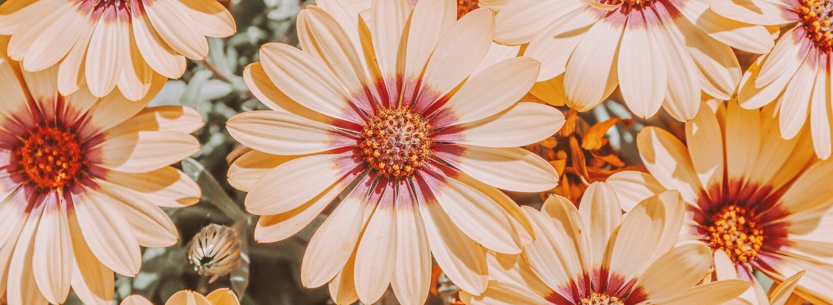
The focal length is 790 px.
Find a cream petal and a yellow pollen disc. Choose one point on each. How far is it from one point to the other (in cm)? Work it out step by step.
Cream petal: at (507, 127), depth: about 15.2 cm
Yellow pollen disc: at (395, 141), depth: about 15.7 cm
Gap in the image plane: about 2.2 cm
Depth gap = 15.7 - 15.2 = 0.5 cm
Total distance = sqrt(gap in the image plane^2 + depth gap^2) = sqrt(2.2^2 + 0.5^2) = 2.3 cm
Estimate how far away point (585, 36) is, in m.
0.16
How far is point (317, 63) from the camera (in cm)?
14.8
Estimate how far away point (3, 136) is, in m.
0.16
